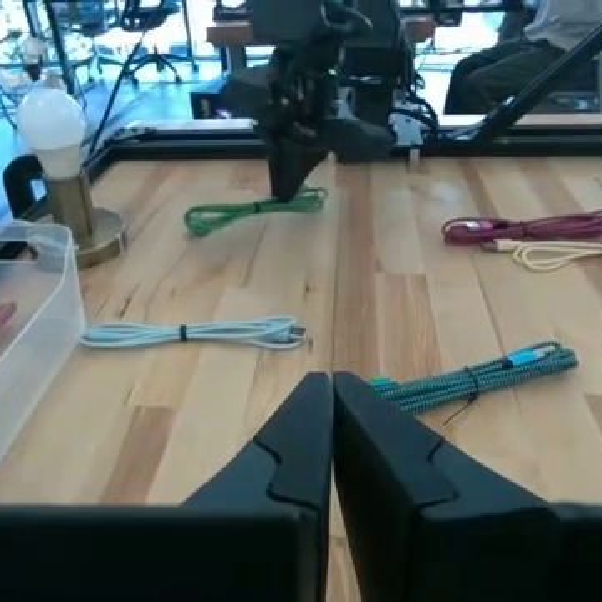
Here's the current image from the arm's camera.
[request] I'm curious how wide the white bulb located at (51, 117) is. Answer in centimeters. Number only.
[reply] 5.5
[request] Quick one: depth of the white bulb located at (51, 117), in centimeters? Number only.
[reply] 46.6
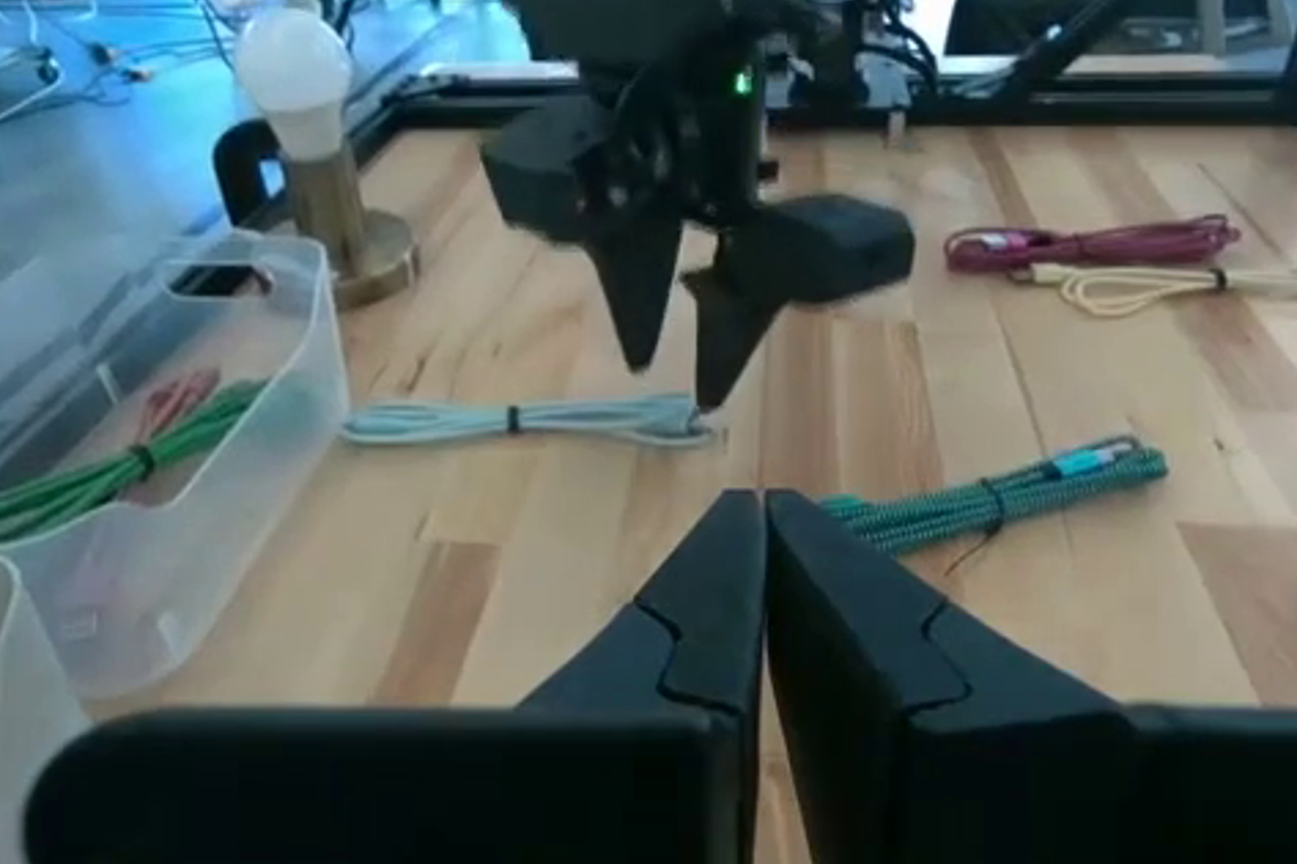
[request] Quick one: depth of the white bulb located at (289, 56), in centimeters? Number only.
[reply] 45.7
